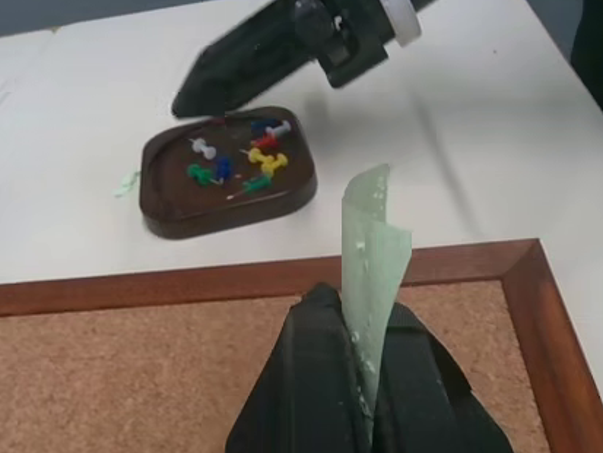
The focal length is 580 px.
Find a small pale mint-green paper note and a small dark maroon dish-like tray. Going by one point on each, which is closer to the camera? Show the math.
Small pale mint-green paper note: at (377, 247), depth ≈ 9.0 cm
Small dark maroon dish-like tray: at (180, 208), depth ≈ 28.4 cm
Compare the depths: 9.0 < 28.4
Closer: small pale mint-green paper note
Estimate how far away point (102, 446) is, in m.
0.185
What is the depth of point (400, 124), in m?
0.322
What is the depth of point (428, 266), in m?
0.220
